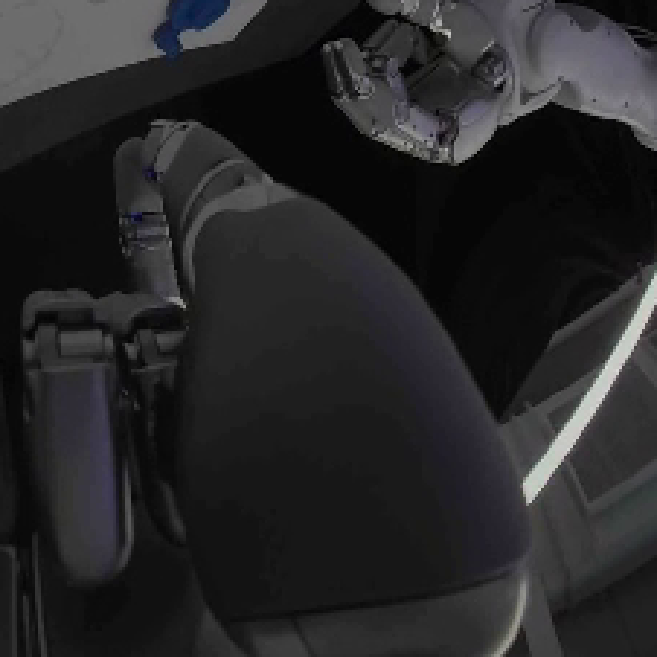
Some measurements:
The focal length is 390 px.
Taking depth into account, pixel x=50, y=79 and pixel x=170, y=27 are 100 mm apart.
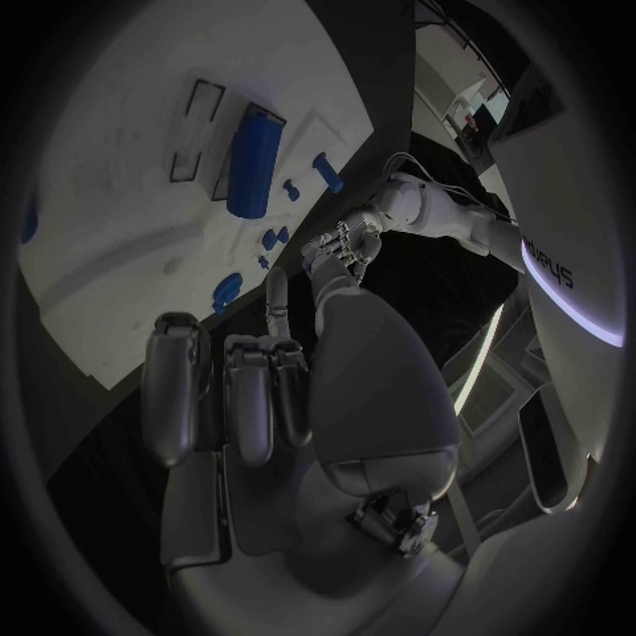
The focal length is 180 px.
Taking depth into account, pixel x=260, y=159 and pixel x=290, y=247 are 342 mm apart.
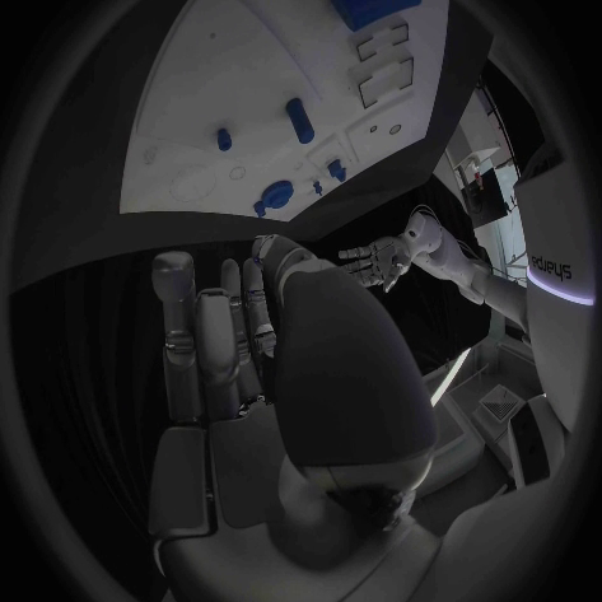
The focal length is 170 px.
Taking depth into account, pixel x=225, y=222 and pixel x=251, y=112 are 222 mm apart.
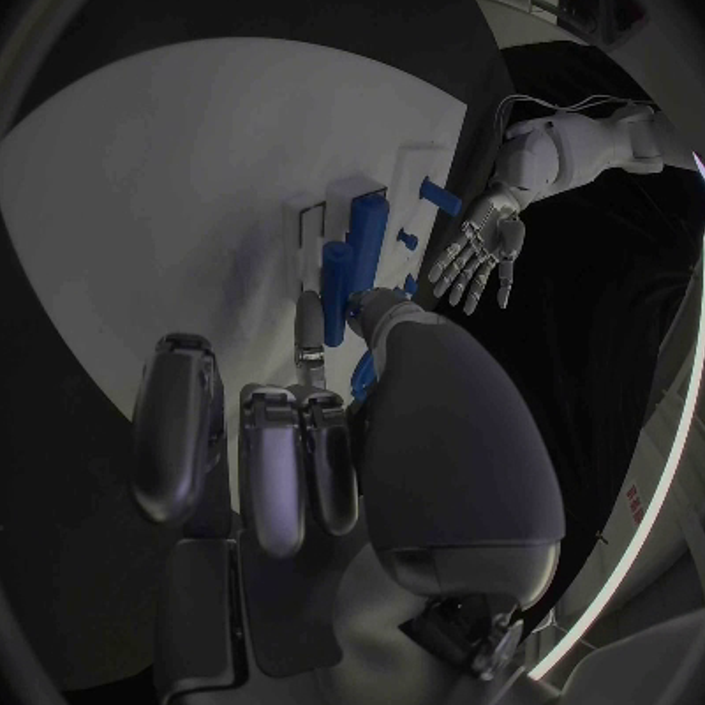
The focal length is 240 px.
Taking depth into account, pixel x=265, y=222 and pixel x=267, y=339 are 67 mm apart.
